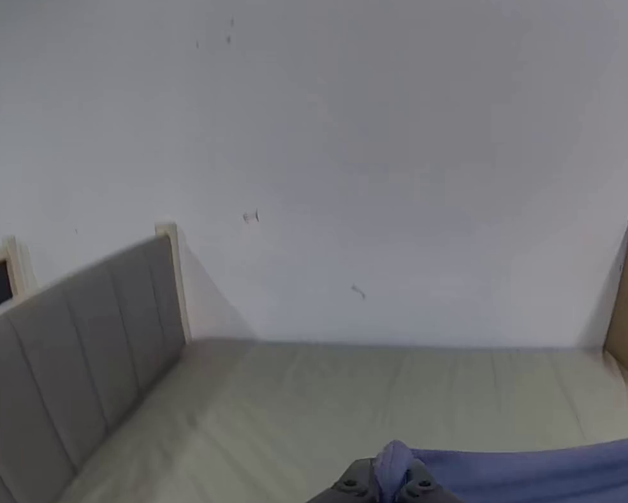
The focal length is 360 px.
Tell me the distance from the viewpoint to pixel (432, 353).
Roughly 1046 mm.
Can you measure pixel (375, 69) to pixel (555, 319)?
My estimate is 1000 mm.
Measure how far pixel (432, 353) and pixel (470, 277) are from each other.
268 mm or so.
